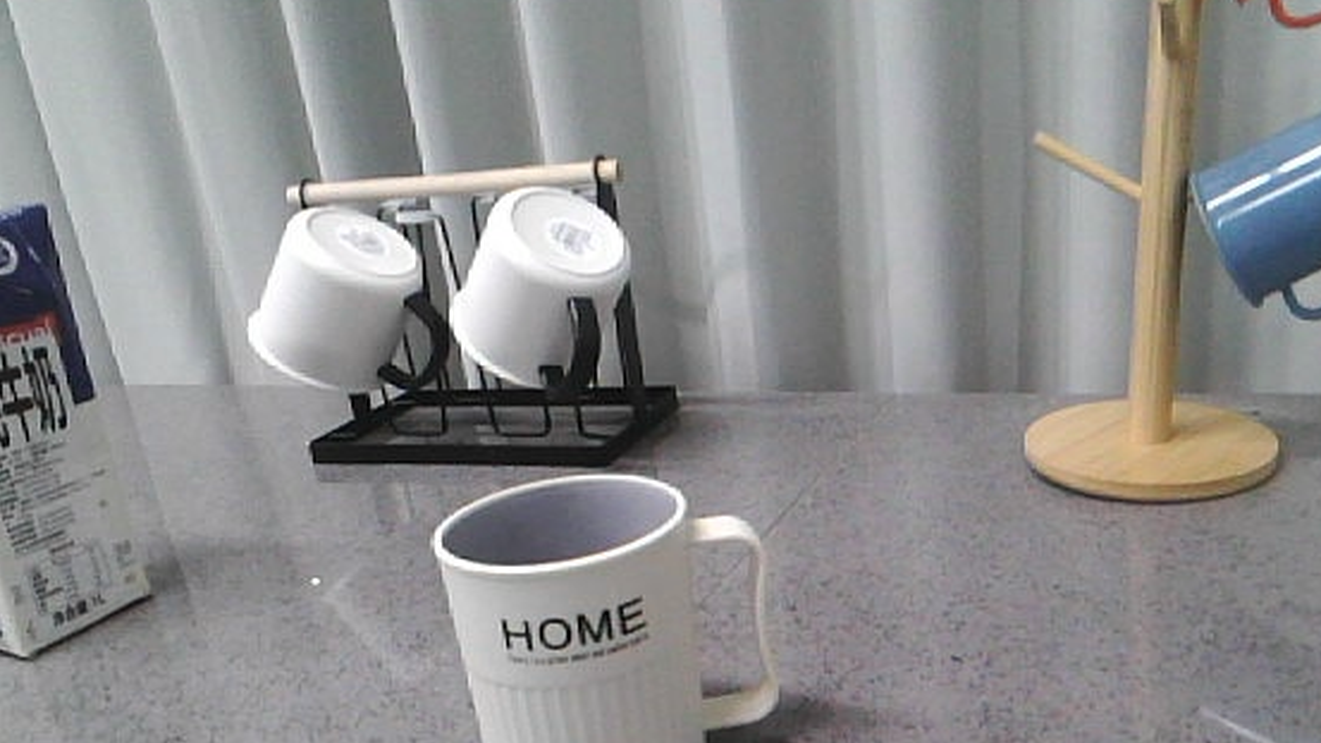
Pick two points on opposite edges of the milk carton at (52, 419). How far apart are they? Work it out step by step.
Physical size ≈ 18.8 cm
Edges: (52, 242), (52, 641)
Apparent size = 641 − 242 = 399 px
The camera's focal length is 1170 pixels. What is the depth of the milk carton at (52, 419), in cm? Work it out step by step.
Distance from the camera = focal length × physical size / apparent size = 1170 × 18.8 / 399 = 55.1 cm
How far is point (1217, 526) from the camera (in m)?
0.556
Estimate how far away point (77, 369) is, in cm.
56.3
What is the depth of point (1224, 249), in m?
0.559
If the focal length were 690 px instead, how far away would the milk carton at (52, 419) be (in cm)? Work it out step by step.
Distance from the camera = focal length × physical size / apparent size = 690 × 18.8 / 399 = 32.5 cm
